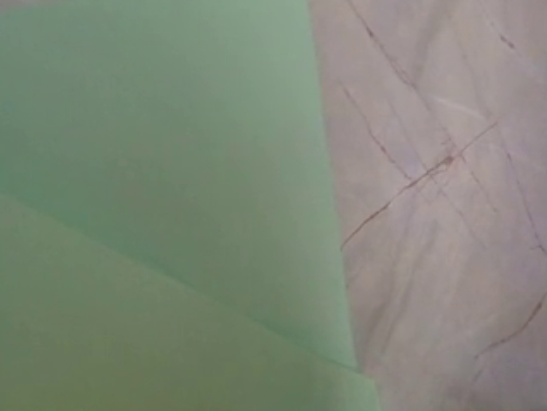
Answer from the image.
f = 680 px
The distance from the camera to the surface at <188, 159> is 0.08m.
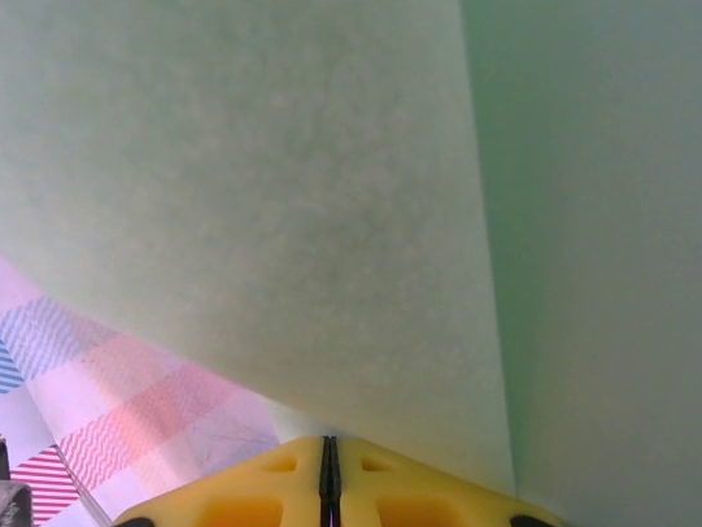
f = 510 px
The distance from the camera to the surface at <380, 247> is 0.07m.
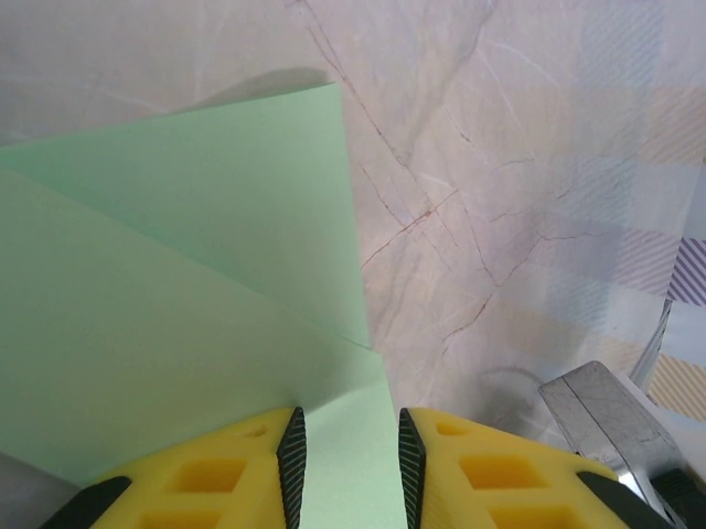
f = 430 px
The distance from the camera to the surface at <511, 227> is 0.15m.
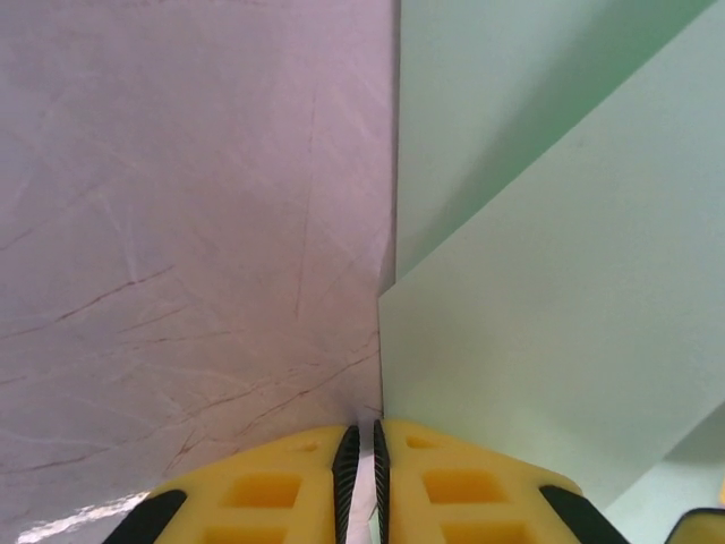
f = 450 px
The distance from the camera to the surface at <404, 297> is 0.08m.
